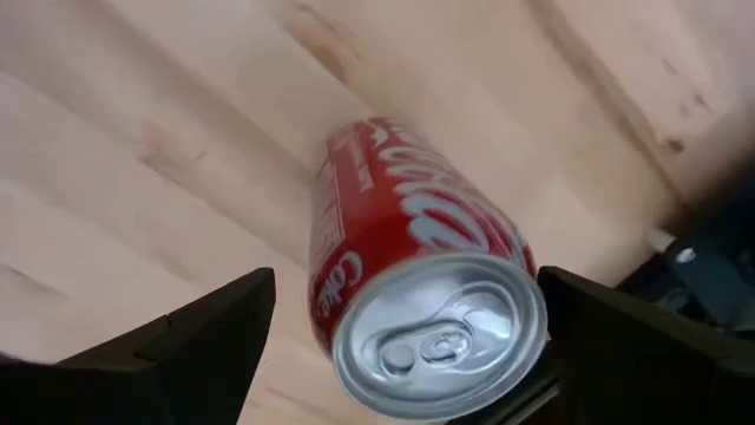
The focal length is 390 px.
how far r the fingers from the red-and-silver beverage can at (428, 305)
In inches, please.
0.8 in
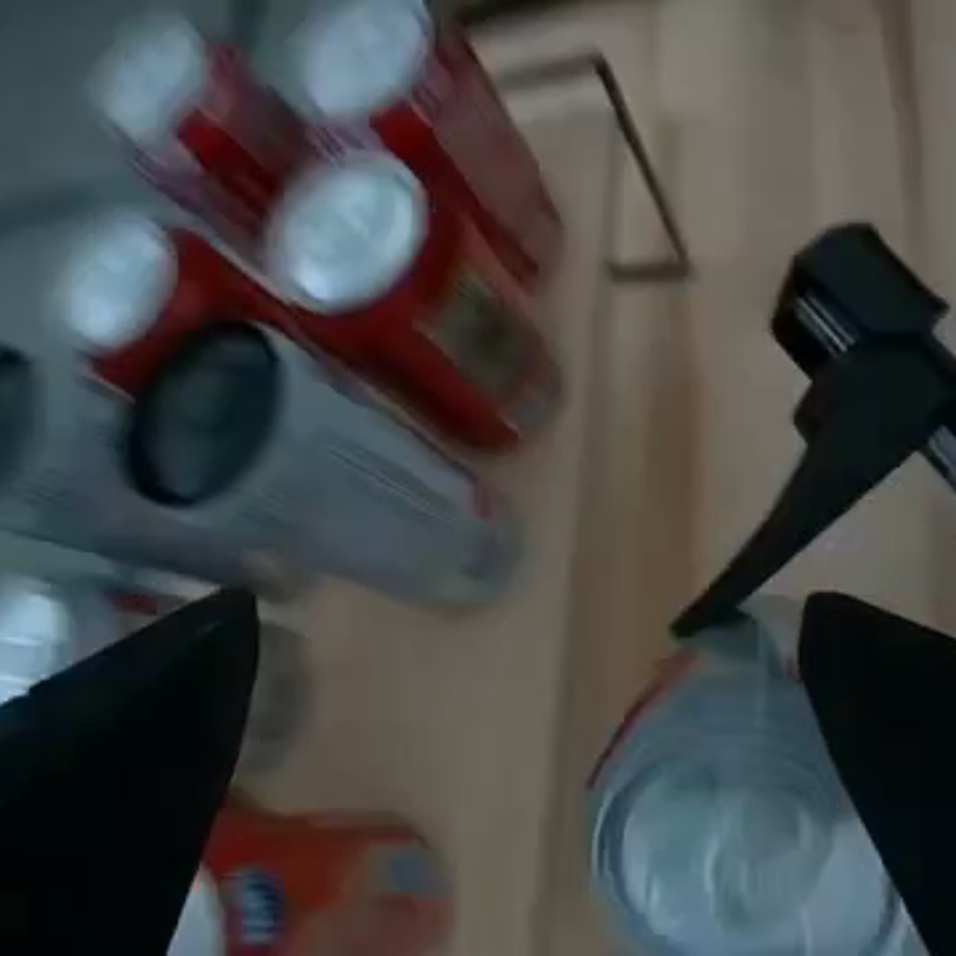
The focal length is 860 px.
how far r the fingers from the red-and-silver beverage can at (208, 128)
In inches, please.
10.3 in
